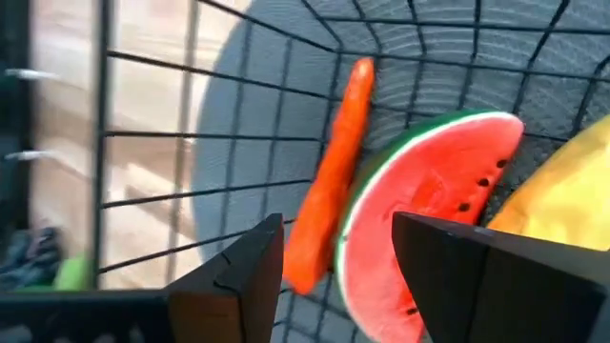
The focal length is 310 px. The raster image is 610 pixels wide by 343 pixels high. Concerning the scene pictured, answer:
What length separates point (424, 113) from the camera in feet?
0.566

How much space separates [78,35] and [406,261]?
39.9 centimetres

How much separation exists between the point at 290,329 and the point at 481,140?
7.47 inches

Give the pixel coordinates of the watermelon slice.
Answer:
(419,210)

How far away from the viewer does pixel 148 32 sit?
27.1cm

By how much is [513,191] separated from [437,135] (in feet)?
0.196

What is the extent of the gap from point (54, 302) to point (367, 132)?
0.171 m

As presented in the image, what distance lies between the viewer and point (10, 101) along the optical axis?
37.4 cm

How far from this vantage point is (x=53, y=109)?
14.36 inches

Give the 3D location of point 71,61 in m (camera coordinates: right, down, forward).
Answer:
(-0.266, -0.121, 0.336)

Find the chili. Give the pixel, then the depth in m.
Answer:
[329,181], 0.178 m

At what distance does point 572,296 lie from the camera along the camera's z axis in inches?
1.54

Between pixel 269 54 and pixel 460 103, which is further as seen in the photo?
pixel 269 54

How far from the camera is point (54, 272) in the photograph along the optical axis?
0.384 meters

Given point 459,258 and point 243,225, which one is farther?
point 243,225

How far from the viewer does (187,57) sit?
25.1 cm

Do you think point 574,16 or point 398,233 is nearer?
point 398,233

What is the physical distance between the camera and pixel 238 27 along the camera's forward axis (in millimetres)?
224

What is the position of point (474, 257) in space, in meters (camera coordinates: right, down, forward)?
(0.035, 0.018, 0.065)
